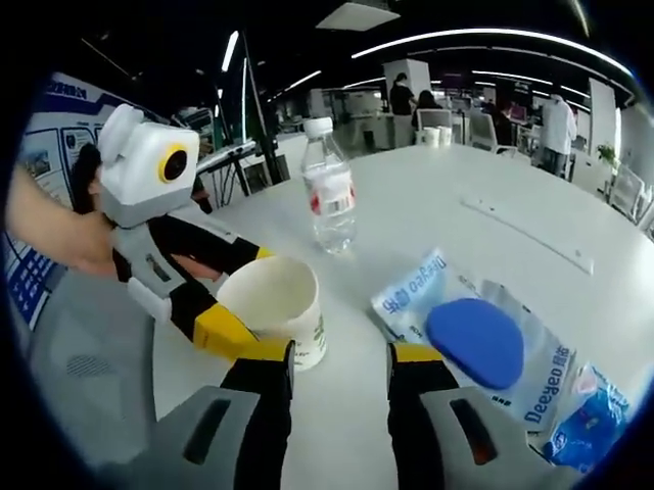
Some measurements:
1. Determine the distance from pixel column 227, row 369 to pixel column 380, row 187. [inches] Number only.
17.8
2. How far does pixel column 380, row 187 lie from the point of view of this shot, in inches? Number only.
18.7
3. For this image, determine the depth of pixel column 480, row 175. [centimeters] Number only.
48.2
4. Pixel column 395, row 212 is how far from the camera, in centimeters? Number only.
36.6
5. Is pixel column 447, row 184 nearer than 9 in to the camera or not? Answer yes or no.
no
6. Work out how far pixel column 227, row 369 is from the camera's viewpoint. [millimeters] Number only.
173
